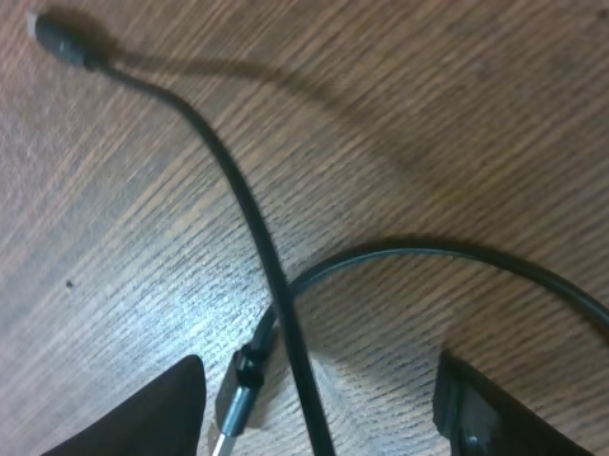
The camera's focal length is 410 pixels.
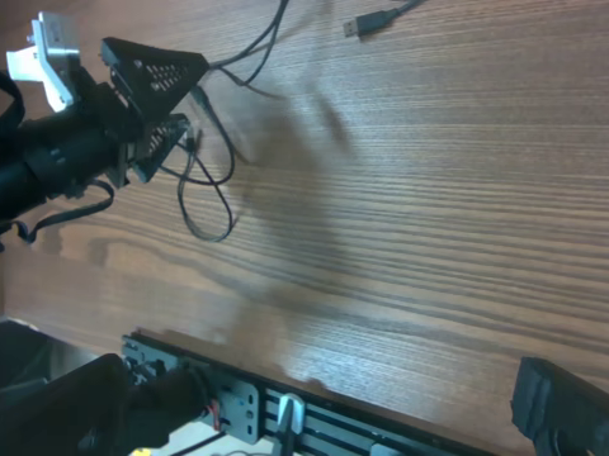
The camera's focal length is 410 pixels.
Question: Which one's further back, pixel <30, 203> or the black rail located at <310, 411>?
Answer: black rail located at <310, 411>

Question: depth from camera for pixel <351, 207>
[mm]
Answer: 389

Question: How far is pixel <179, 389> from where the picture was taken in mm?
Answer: 442

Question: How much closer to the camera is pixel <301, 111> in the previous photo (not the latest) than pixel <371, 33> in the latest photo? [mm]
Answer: 266

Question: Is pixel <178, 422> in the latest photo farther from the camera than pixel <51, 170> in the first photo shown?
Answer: yes

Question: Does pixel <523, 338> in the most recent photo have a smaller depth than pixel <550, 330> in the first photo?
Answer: no

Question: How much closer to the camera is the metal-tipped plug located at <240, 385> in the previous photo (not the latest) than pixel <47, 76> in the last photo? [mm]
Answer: 217

